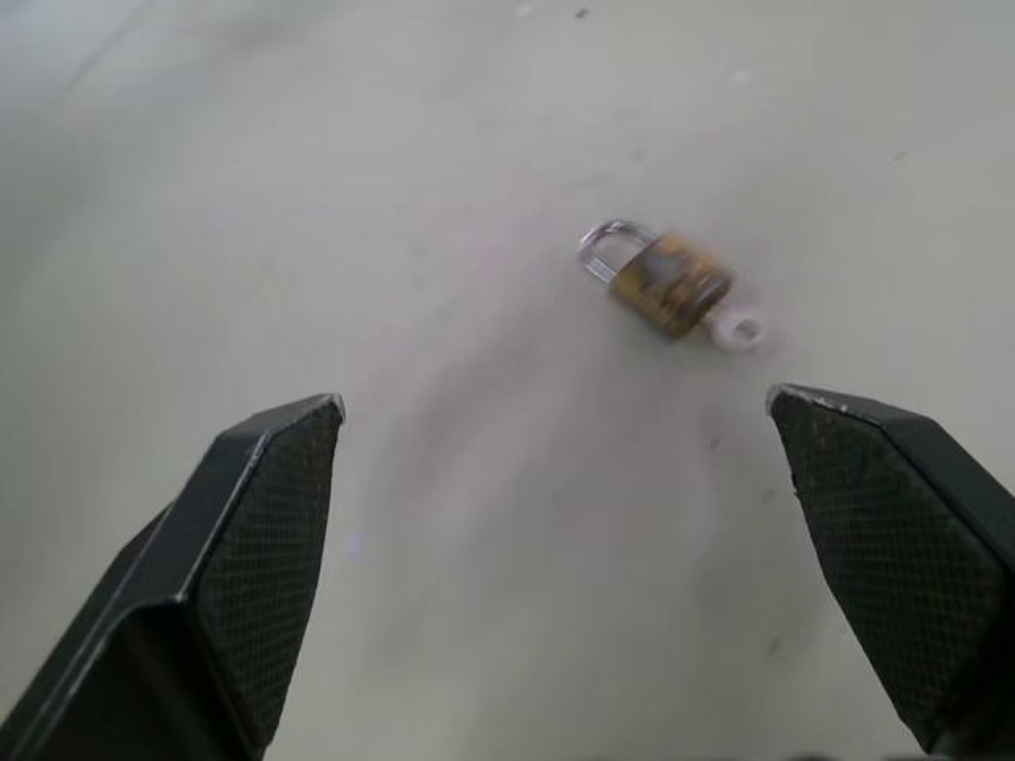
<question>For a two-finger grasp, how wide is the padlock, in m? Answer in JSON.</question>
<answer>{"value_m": 0.018}</answer>
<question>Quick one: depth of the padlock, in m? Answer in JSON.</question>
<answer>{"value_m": 0.133}</answer>
